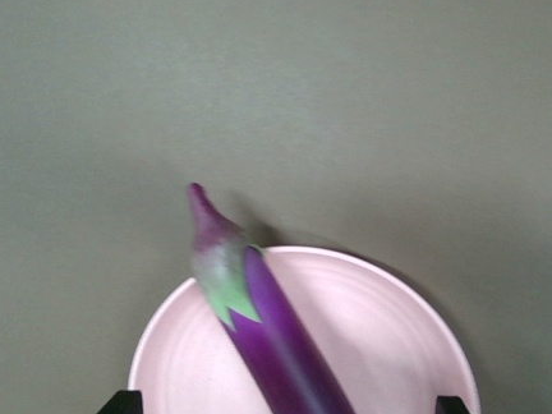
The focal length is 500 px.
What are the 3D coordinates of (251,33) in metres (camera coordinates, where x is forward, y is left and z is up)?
(0.291, 0.013, 0.098)

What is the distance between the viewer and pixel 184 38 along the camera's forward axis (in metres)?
0.30

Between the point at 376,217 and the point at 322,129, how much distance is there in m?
0.06

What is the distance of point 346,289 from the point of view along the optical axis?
27.6 cm

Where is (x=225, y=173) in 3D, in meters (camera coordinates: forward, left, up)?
(0.298, 0.029, 0.020)

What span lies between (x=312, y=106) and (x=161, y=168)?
0.10 metres

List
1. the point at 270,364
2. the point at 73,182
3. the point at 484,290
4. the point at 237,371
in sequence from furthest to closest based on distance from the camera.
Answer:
1. the point at 73,182
2. the point at 237,371
3. the point at 484,290
4. the point at 270,364

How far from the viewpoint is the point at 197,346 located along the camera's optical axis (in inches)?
11.84

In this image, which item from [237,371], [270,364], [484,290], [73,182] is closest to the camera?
[270,364]

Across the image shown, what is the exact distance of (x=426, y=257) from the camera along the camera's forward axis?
27.6 cm

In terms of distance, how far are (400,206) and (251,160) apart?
9.1cm

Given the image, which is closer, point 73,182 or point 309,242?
point 309,242

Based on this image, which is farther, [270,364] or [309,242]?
[309,242]

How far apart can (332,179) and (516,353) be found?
0.15 metres

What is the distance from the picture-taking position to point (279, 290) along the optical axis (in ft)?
0.78

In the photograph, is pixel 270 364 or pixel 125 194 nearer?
pixel 270 364

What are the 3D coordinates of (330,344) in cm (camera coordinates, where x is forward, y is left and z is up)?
(28.4, -3.2, -8.0)

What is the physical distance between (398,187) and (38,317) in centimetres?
24.4

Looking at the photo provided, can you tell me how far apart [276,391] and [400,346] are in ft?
0.28

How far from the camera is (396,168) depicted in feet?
0.91

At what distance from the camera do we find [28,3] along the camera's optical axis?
31.9cm

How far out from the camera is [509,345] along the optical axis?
269 millimetres

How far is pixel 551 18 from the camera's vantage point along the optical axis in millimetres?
255
